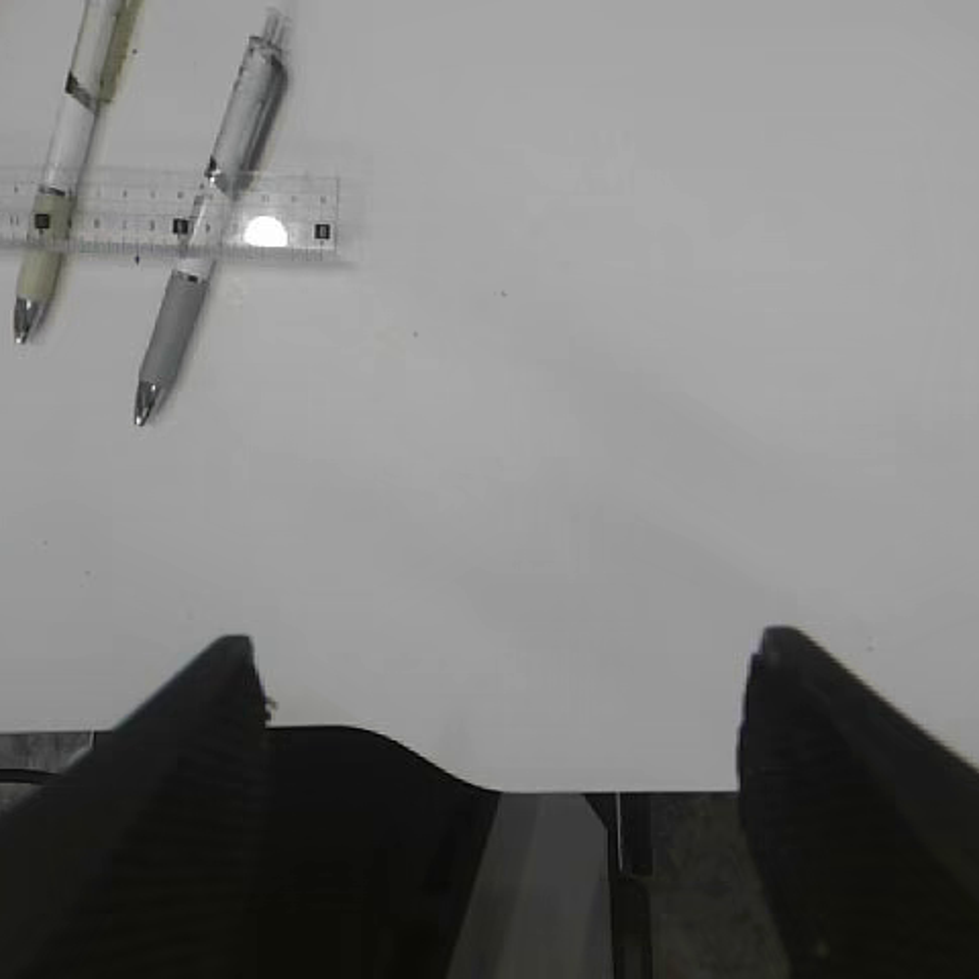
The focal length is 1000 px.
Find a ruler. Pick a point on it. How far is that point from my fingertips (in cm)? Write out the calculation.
Where the fingertips would meet: at (497, 660), depth ≈ 12.1 cm
Ruler: at (133, 213), depth ≈ 34.8 cm
Forward = object depth − fingertip depth = 34.8 − 12.1 = 22.7 cm
Right of the fingertips ≈ -12.8 cm
Down from the fingertips ≈ -10.7 cm
Straight-line distance = √(forward² + right² + down²) = √(22.7² + (-12.8)² + (-10.7)²) = 28.2 cm
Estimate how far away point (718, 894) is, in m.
1.087
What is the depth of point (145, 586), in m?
0.363
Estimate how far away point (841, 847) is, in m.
0.090
